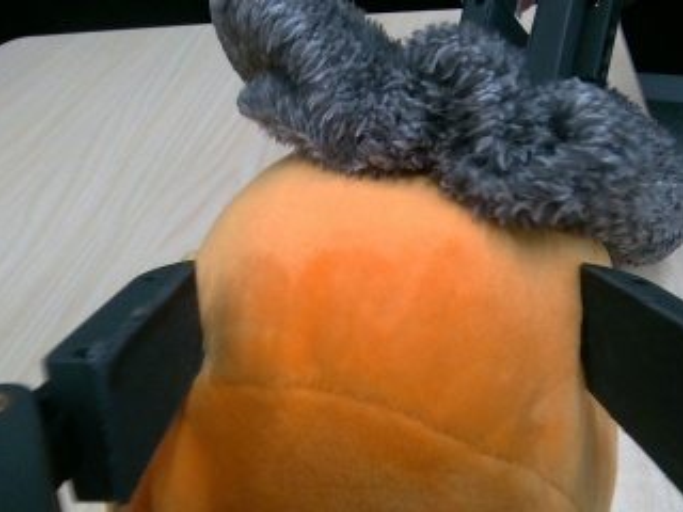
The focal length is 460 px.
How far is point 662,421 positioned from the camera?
0.234 ft

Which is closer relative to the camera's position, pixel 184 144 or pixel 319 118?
pixel 319 118

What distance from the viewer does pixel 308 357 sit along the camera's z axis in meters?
0.082

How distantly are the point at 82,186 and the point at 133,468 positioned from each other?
0.283m

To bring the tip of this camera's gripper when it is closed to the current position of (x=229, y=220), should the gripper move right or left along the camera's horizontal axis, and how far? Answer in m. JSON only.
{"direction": "left", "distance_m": 0.033}

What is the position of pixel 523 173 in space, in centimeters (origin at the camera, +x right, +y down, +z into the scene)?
(3.5, -1.6, 8.7)

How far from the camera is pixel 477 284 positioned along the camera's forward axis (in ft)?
0.293

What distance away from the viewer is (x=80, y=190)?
29.9cm

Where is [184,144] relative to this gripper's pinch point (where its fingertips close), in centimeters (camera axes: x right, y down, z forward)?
(-11.7, -8.4, 20.3)

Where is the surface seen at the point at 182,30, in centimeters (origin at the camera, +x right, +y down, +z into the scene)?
(-15.4, -21.8, 44.6)

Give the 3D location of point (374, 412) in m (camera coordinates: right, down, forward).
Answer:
(0.006, 0.027, 0.079)

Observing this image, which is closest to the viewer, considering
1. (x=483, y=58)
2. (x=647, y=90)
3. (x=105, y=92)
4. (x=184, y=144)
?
(x=483, y=58)

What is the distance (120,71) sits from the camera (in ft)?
1.339

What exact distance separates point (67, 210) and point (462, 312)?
0.933ft

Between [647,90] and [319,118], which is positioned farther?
[647,90]

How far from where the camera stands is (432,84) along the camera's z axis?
0.094m

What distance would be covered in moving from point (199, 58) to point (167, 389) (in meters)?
0.388

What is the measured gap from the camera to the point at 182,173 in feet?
0.962

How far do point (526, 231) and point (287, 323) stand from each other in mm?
47

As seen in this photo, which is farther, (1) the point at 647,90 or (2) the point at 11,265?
(1) the point at 647,90

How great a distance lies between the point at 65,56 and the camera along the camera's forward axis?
453mm

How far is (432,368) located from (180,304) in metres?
0.045

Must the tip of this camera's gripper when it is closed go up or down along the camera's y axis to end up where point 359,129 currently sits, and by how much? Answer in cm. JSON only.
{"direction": "up", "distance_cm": 3.4}

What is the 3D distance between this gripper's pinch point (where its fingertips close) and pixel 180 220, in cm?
18.4

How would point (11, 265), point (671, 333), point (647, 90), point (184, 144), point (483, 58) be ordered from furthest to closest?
point (647, 90) → point (184, 144) → point (11, 265) → point (483, 58) → point (671, 333)

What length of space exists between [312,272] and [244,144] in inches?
9.55

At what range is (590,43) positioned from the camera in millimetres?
105
